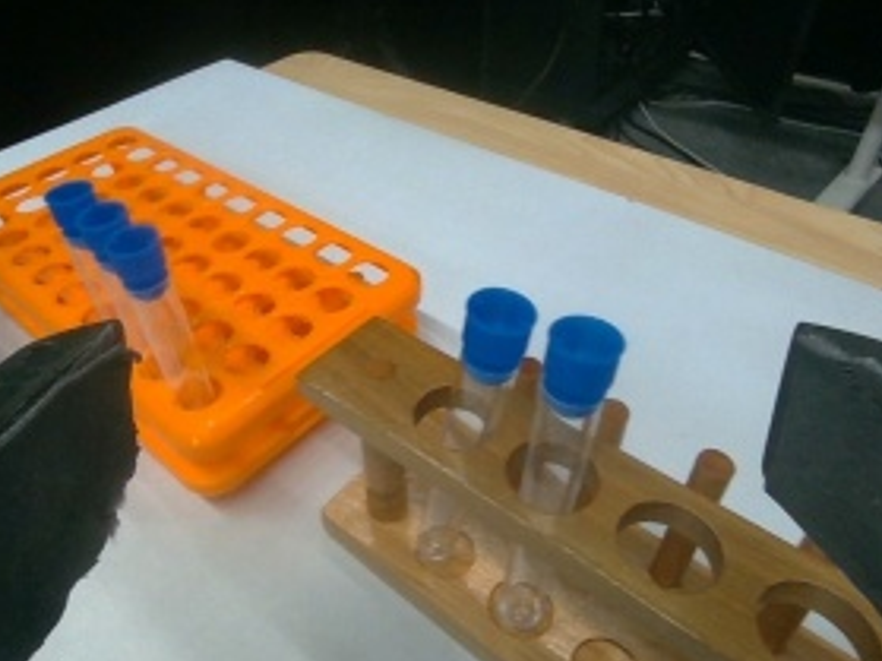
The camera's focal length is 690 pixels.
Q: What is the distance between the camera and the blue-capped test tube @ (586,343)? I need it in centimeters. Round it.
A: I'd say 15 cm.
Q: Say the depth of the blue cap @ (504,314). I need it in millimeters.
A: 155 mm or so.
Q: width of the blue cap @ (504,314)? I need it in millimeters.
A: Looks like 14 mm.
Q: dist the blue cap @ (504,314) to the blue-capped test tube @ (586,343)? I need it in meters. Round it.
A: Just about 0.02 m.
